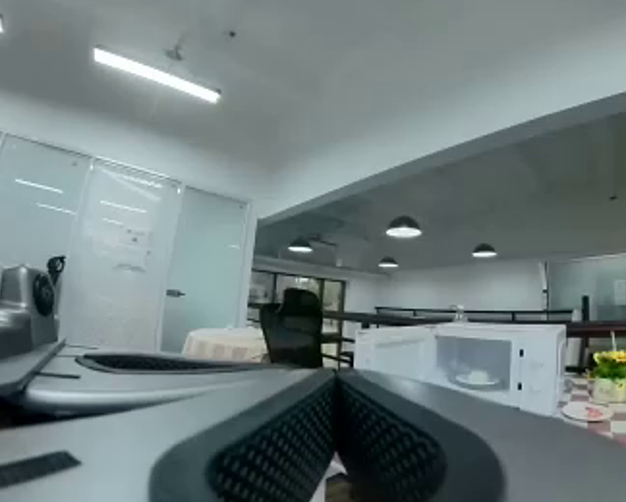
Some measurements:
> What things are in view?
A white microwave, a black office chair, yellow flowers, a plate, a cloth-covered table, glass panels, ceiling lights and gripper fingers.
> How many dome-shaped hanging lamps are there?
Four lamps.
> Please report the distance between the lens and the spot at (511, 282). In m, please.
5.18 m
> Measure how far the microwave near (480, 360) and the spot at (536, 304) are from each other. In m, please.
5.23 m
> Does the microwave near (480, 360) appear closer to the camera than the spot at (292, 155) in this picture?
yep
> Tell me the distance between the spot at (511, 282) and the spot at (530, 163). In m, please.
2.65 m
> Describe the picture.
A robot's gripper is seen up close in a bright indoor room, with an open white microwave and a checkered table with flowers on the right, and a black chair and frosted glass panels behind.
